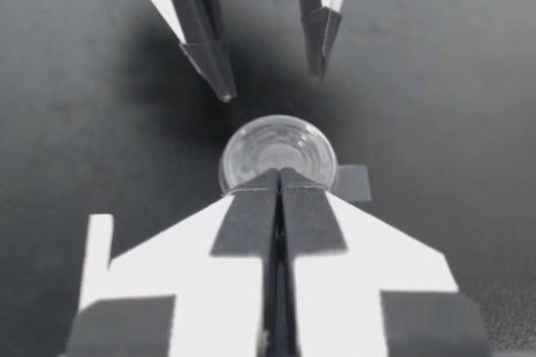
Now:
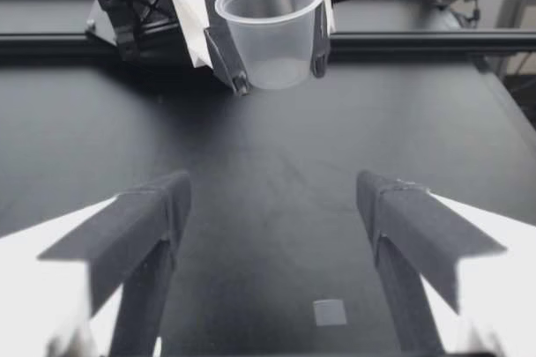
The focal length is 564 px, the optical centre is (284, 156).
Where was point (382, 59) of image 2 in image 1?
out of view
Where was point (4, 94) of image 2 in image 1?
out of view
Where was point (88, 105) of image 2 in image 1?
out of view
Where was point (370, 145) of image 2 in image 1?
out of view
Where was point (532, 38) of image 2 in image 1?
out of view
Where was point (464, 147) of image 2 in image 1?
out of view
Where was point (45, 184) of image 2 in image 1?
out of view
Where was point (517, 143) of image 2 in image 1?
out of view
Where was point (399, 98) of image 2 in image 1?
out of view
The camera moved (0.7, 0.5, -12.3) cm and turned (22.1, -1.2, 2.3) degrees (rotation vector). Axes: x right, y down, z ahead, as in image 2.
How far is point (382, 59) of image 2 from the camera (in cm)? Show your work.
In image 1: out of view, so can't triangulate
Depth by eye ≈ 58.2 cm
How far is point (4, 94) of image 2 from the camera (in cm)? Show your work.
In image 1: out of view, so can't triangulate
Depth by eye ≈ 51.7 cm
